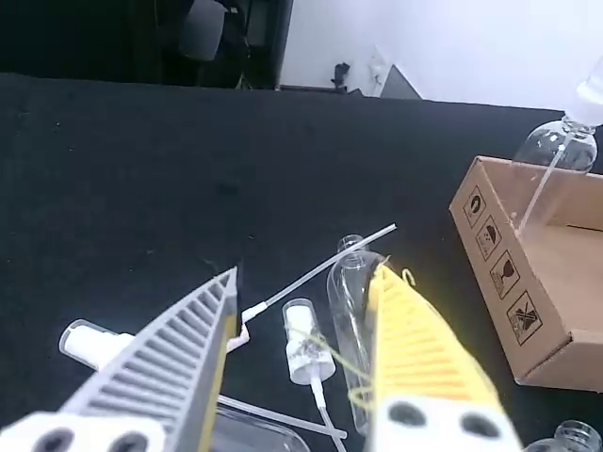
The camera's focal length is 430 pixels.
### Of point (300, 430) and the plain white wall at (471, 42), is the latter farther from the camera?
Yes.

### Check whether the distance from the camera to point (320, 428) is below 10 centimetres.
No.

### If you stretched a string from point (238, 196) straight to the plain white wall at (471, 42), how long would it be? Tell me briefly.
~106.1 centimetres

